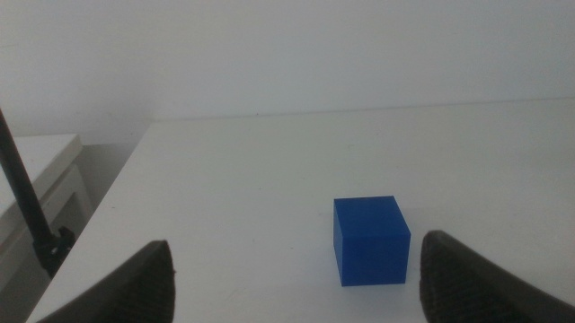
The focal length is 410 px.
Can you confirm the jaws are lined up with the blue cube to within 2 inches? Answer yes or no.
no

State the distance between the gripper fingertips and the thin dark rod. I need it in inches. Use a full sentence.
From the end effector fingertips to the thin dark rod it is 14.9 inches.

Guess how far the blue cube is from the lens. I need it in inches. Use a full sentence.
The blue cube has a depth from the camera of 11.5 inches.

